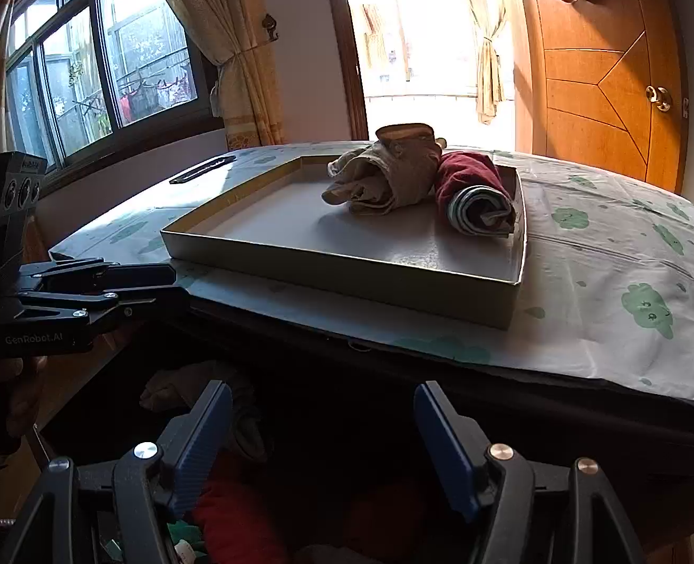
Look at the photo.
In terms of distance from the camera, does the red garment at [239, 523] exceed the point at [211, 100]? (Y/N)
N
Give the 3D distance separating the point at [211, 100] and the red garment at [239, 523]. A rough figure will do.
approx. 129 cm
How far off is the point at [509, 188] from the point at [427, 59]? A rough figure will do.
approx. 268 cm
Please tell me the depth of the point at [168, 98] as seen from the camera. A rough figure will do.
approx. 114 cm
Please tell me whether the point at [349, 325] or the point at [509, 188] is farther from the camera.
the point at [509, 188]
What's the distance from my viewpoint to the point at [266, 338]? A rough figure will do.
approx. 18 cm
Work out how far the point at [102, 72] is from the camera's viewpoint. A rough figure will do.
approx. 100 cm
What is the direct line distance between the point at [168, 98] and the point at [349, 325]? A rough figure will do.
approx. 153 cm
